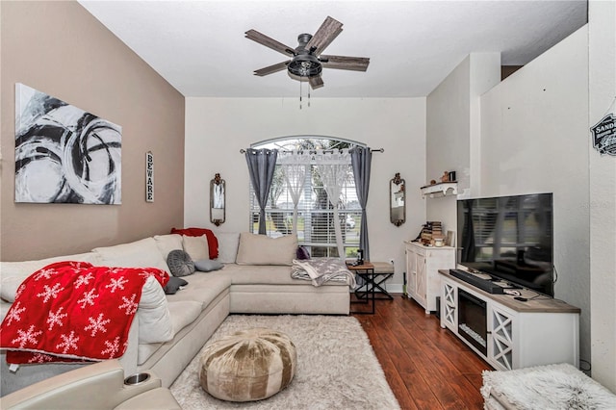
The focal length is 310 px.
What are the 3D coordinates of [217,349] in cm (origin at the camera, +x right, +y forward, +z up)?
(-62, 213, -99)

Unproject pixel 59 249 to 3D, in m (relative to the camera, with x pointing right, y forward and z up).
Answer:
(-2.00, 2.50, -0.36)

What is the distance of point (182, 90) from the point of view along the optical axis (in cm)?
473

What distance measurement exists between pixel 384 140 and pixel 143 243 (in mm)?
3698

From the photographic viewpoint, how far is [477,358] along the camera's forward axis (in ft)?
8.75

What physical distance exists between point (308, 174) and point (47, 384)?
4167 mm

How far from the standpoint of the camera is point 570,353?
2.13m

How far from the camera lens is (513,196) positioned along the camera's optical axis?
2.53 metres

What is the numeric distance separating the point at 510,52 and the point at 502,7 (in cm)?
99

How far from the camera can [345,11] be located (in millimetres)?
2752

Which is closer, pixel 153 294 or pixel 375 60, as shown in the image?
pixel 153 294

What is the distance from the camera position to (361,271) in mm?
4113

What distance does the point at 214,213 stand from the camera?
497 cm

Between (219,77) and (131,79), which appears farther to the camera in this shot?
(219,77)

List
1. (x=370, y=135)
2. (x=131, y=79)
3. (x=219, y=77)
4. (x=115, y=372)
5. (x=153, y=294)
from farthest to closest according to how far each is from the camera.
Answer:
(x=370, y=135), (x=219, y=77), (x=131, y=79), (x=153, y=294), (x=115, y=372)

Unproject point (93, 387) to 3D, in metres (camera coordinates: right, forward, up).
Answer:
(-0.86, 1.24, -0.73)

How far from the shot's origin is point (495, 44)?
331 centimetres

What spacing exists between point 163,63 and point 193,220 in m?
2.33

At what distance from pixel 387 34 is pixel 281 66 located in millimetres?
1158

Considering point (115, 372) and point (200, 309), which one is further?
point (200, 309)

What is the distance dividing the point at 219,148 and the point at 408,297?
3.71 meters

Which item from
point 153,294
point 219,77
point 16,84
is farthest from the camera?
point 219,77

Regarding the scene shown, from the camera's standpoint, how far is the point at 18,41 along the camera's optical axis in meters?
2.14
